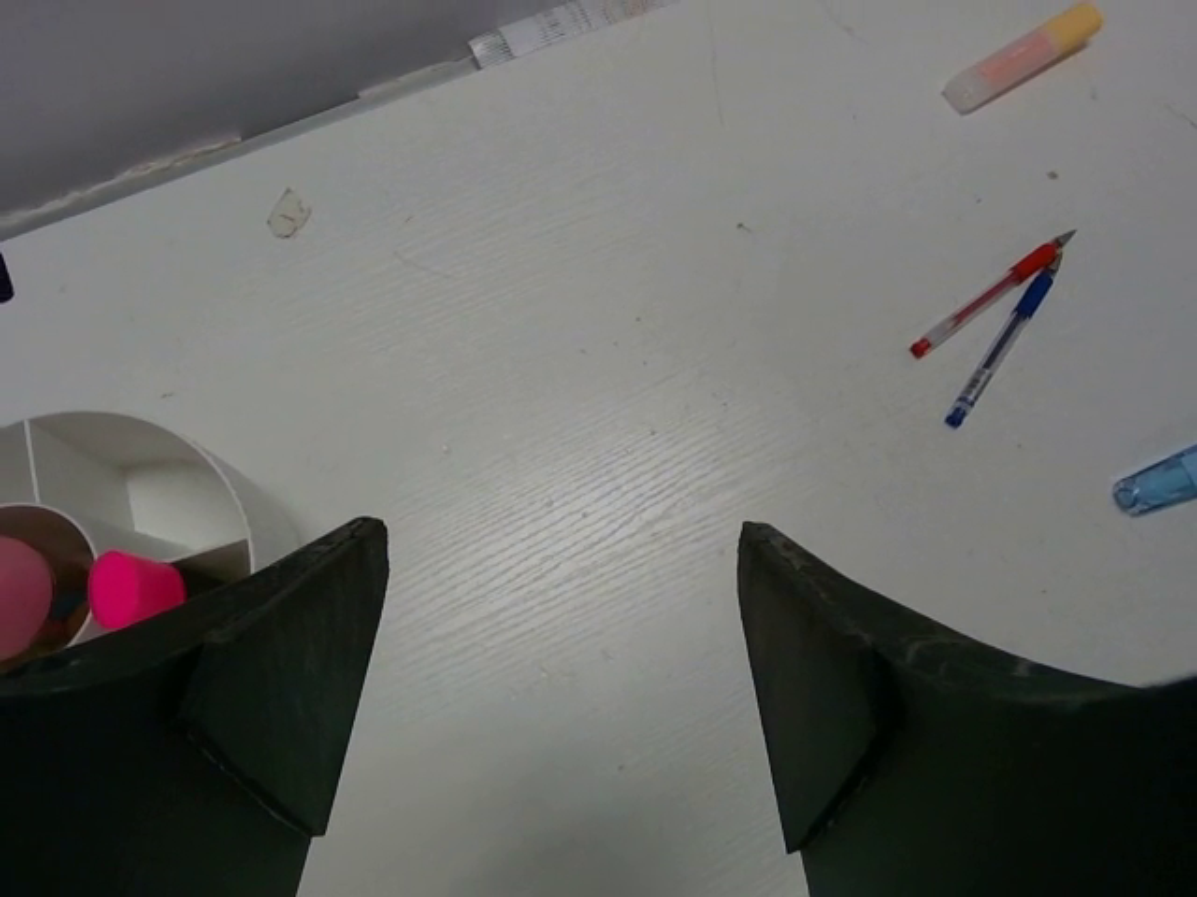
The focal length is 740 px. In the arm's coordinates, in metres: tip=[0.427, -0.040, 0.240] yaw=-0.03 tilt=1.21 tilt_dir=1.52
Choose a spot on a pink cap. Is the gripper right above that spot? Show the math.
Pink cap: pixel (131, 589)
Going straight down, the gripper lands at: (551, 636)
Offset right in the picture: about -0.139 m
Offset up in the picture: about 0.001 m
Picture right, in the arm's axes = (cos(yaw), sin(yaw)) = (cos(-0.03), sin(-0.03)) = (1.000, -0.030)
Picture up, in the arm's axes = (-sin(yaw), cos(yaw)) = (0.030, 1.000)
Move = offset right * picture right + offset up * picture up = -0.139 * (1.000, -0.030) + 0.001 * (0.030, 1.000) = (-0.139, 0.005) m
Target = tip + move = (0.427, -0.040) + (-0.139, 0.005) = (0.288, -0.035) m
Distance to move = sqrt((-0.139)^2 + 0.005^2) = 0.139 m
Lined up (within 0.02 m)? 0.139 >= 0.02, so no
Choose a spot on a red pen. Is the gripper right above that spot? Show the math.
Red pen: pixel (1050, 251)
Going straight down, the gripper lands at: (551, 636)
Offset right in the picture: about 0.294 m
Offset up in the picture: about 0.228 m
Picture right, in the arm's axes = (cos(yaw), sin(yaw)) = (cos(-0.03), sin(-0.03)) = (1.000, -0.030)
Picture up, in the arm's axes = (-sin(yaw), cos(yaw)) = (0.030, 1.000)
Move = offset right * picture right + offset up * picture up = 0.294 * (1.000, -0.030) + 0.228 * (0.030, 1.000) = (0.301, 0.219) m
Target = tip + move = (0.427, -0.040) + (0.301, 0.219) = (0.728, 0.179) m
Distance to move = sqrt(0.301^2 + 0.219^2) = 0.372 m
Lined up (within 0.02 m)? 0.372 >= 0.02, so no
